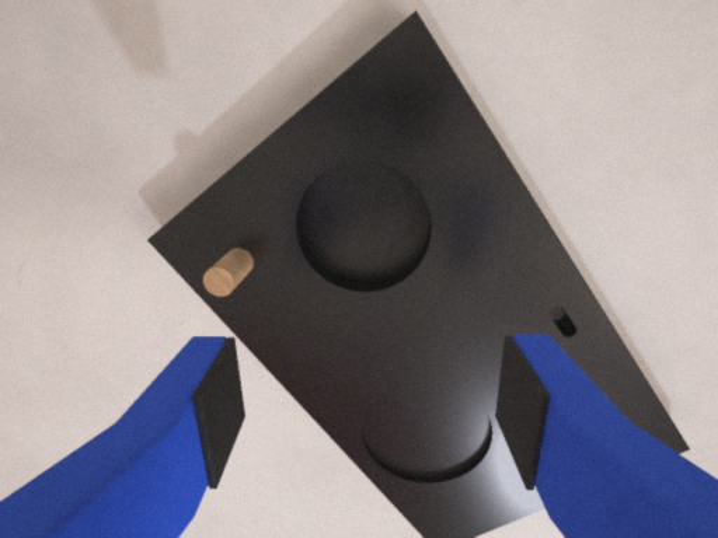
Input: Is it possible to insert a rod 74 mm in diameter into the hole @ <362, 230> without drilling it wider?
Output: No.
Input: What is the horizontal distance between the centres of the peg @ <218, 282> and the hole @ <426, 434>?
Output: 105 mm.
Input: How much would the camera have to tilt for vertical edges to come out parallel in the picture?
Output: 68°.
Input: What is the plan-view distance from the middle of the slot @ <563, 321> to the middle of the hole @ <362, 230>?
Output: 80 mm.
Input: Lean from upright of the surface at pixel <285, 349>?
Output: 90°.
